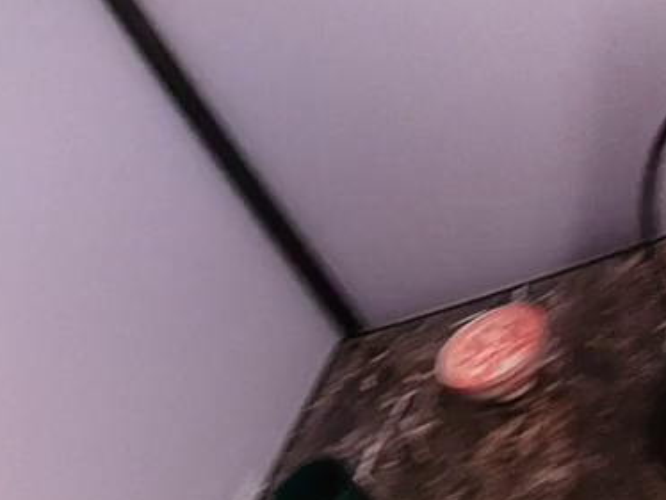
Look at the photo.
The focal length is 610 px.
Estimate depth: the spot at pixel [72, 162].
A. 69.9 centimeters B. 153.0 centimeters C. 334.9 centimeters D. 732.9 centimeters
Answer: A
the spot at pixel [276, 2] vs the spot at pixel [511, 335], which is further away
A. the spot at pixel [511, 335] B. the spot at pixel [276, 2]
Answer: B
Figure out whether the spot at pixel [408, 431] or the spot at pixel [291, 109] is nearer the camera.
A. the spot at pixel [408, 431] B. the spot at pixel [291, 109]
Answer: A
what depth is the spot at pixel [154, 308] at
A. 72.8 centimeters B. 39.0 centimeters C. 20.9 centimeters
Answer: A
